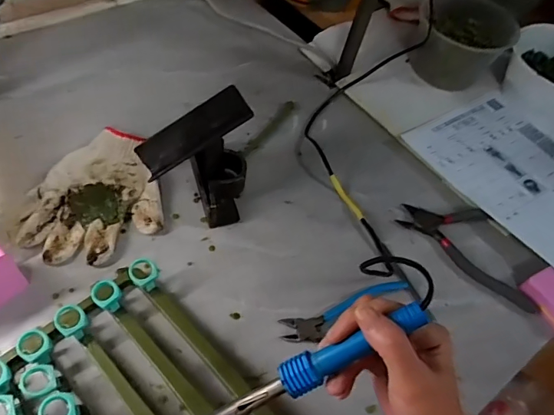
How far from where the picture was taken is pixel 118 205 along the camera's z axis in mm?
525

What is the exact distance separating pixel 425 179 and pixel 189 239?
324mm

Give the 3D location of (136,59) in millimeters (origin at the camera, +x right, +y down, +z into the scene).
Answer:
(-229, -240, 737)

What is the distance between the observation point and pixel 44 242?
488 millimetres

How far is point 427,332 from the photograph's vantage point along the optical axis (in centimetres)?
32.7

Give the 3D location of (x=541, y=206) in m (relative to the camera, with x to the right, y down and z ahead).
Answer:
(0.358, -0.001, 0.630)

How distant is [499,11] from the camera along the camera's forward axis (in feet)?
2.34

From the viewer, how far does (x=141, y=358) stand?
43.0 cm

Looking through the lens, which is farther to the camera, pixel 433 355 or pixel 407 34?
pixel 407 34

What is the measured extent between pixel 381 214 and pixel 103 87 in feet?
1.49

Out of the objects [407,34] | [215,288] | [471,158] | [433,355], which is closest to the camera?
[433,355]

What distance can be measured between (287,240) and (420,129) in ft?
0.95

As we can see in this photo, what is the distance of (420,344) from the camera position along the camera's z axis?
0.33m

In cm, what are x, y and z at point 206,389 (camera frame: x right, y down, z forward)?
(-6.6, 17.0, 41.7)

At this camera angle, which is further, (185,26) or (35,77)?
(185,26)

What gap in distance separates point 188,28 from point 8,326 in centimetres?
59.0

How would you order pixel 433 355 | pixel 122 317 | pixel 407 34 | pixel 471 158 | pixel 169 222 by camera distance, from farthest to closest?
pixel 407 34
pixel 471 158
pixel 169 222
pixel 122 317
pixel 433 355

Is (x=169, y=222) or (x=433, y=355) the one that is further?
(x=169, y=222)

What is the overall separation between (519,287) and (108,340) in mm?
460

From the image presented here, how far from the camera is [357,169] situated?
1.995 ft

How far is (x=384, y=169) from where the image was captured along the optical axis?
1.997ft

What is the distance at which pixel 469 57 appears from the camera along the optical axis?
68.5 cm

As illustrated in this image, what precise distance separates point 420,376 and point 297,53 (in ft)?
2.00
